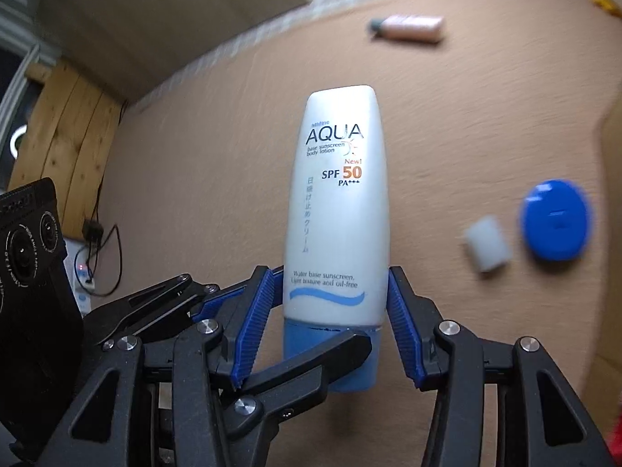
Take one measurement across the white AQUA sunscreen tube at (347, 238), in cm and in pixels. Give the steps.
Real span ≈ 4.5 cm
Edges: (286, 234), (390, 241)
Span in the image = √((390 - 286)² + (241 - 234)²) = 104 px
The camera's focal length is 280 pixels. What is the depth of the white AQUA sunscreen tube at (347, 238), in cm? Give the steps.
Depth = focal length · real span / span in the image = 280 · 4.5 / 104 = 12.1 cm
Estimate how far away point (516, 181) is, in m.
0.15
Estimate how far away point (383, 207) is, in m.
0.12
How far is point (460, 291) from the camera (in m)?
0.16
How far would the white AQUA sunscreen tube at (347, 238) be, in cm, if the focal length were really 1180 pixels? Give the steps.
Depth = focal length · real span / span in the image = 1180 · 4.5 / 104 = 51.1 cm
